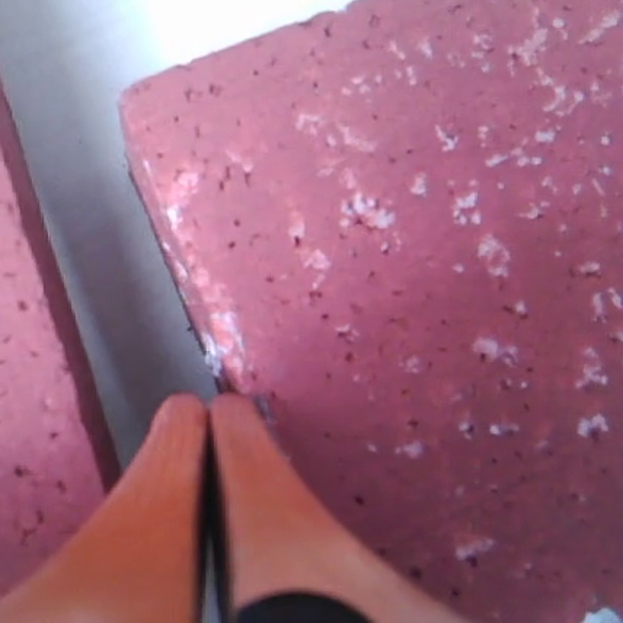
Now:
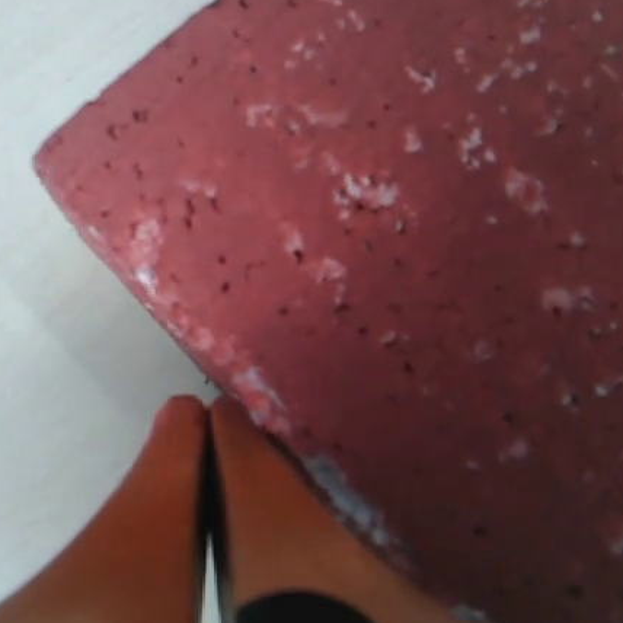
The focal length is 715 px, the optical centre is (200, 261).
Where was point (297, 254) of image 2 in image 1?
moved
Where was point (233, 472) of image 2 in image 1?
on the gripper
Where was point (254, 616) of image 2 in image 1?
on the gripper
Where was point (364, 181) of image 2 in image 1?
moved
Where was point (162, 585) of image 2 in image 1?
on the gripper
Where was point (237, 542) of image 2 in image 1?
on the gripper
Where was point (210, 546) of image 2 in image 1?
on the gripper
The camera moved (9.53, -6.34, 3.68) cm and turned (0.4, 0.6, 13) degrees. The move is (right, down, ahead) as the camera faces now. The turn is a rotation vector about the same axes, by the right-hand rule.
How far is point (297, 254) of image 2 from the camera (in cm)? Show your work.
Match in image 1: it moved, so can't triangulate
Depth ≈ 10.5 cm
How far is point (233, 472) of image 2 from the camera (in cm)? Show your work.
Match in image 1: it moves with the camera, so can't triangulate
Depth ≈ 9.0 cm
